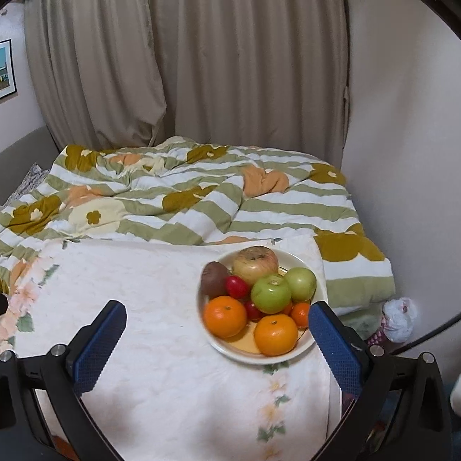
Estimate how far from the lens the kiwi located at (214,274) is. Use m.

Roughly 0.304 m.

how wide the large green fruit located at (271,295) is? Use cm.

Looks like 4.9 cm.

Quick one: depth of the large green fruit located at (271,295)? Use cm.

26.0 cm from the camera.

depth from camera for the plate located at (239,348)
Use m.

I'd say 0.276 m.

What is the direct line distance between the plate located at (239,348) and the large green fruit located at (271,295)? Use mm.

89 mm or so.

